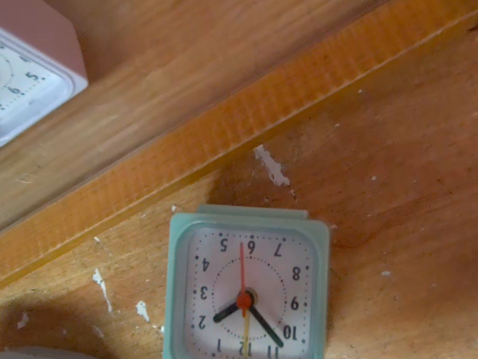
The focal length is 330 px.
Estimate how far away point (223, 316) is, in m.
0.124
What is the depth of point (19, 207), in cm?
17.8
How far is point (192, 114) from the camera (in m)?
0.158
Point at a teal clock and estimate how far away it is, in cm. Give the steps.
Pixel: (248, 259)
Opposite edges: (167, 299), (326, 308)
Span in pixels = sqrt((326 - 167)^2 + (308 - 299)^2) = 159 px
Physical span ≈ 5.9 cm
Distance from the camera = focal length * physical span / span in pixels = 330 * 5.9 / 159 = 12.2 cm
